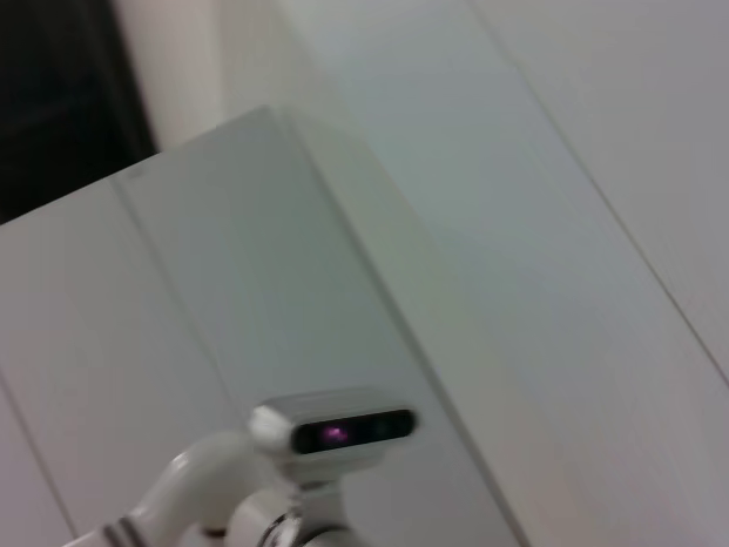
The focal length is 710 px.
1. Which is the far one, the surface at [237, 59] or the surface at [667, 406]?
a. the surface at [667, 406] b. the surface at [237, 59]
b.
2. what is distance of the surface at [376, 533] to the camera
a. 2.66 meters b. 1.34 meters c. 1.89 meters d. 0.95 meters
b.
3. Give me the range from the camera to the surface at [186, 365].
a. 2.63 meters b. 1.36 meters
b.
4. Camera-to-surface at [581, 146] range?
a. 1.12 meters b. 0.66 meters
b.
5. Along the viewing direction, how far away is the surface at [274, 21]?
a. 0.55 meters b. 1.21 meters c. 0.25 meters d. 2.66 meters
b.
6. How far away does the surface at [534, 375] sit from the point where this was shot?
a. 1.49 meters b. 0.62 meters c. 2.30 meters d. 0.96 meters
d.
